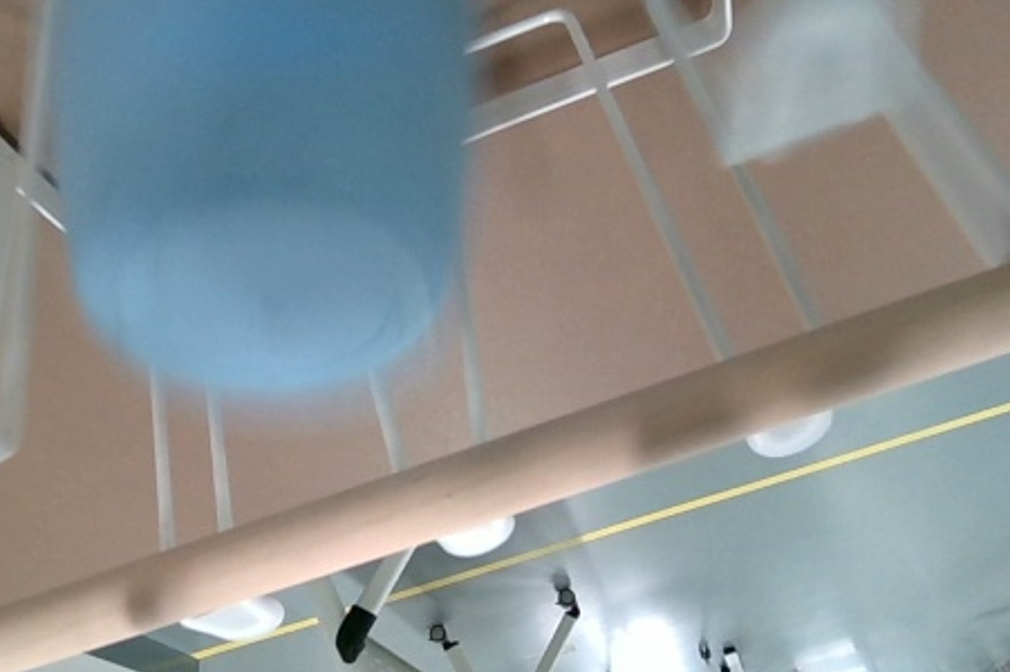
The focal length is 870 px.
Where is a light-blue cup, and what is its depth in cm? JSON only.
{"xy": [263, 75], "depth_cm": 12.7}
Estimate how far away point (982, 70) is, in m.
0.32
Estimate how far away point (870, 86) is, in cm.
15.1
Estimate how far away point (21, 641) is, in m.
0.17
